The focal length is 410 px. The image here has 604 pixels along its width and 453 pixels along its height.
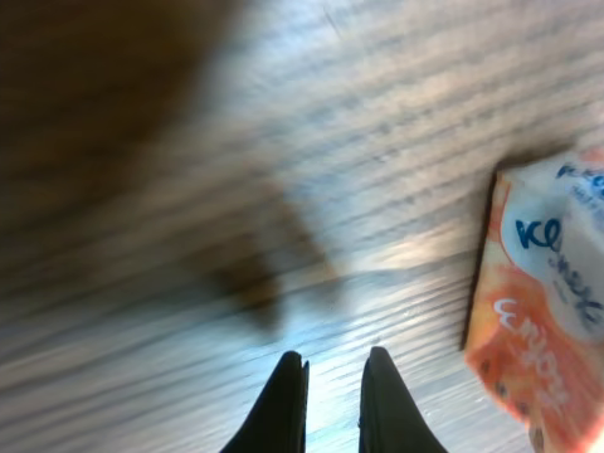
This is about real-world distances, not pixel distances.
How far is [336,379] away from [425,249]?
44 millimetres

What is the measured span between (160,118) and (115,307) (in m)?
0.040

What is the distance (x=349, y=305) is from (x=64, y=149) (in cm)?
7.0

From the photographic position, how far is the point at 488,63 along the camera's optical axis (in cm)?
7.6

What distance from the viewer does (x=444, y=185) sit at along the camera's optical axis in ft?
0.298

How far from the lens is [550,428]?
0.095 meters

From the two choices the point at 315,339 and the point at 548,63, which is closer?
the point at 548,63

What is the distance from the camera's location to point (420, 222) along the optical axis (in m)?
0.095

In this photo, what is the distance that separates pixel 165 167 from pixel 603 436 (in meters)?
0.100

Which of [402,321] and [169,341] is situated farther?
[402,321]

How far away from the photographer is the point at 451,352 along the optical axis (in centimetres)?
13.6

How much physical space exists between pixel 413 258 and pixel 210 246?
1.99 inches

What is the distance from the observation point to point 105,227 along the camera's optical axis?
0.071 metres

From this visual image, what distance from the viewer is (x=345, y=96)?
0.233ft

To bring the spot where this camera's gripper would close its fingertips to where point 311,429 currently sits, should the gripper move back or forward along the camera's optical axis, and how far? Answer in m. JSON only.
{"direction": "forward", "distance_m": 0.039}

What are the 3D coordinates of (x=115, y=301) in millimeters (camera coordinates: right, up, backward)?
(-36, -15, -81)

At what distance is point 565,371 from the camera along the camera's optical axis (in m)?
0.084

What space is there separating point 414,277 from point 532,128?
4.5 cm

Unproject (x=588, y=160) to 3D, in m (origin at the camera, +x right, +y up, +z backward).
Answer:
(0.063, 0.015, -0.086)

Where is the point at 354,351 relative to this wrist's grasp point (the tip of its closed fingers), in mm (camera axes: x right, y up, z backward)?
(11, -2, -21)

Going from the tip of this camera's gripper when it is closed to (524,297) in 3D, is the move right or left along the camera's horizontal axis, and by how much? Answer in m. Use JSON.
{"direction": "right", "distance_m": 0.049}

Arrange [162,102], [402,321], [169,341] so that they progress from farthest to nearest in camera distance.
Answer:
1. [402,321]
2. [169,341]
3. [162,102]

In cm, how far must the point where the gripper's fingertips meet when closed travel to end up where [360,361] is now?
2.9

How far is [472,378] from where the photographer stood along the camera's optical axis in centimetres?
15.2

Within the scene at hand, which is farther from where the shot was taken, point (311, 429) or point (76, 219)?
point (311, 429)

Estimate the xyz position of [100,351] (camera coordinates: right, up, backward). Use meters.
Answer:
(-0.042, -0.026, -0.087)

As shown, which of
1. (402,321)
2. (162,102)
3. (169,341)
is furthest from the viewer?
(402,321)
